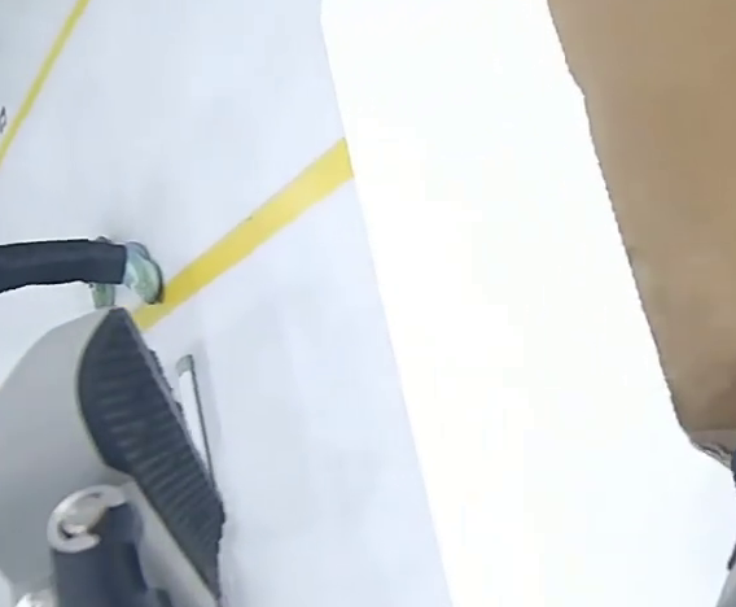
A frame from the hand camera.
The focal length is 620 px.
what's the real distance pixel (26, 144) to pixel (590, 554)
Report lengths in m. A rough figure will do.
3.5 metres or so.

Depth reading at pixel (26, 144) (m)? A rough figure will do.
Somewhere near 3.3 metres.

What distance separates pixel (79, 42) from the camera (m)? A rough figure will do.
Estimated at 2.8 metres.

Give an estimate of the distance between pixel (276, 494) and pixel (680, 43). Report lengths in m. A rough figure will do.
Just about 1.7 metres.

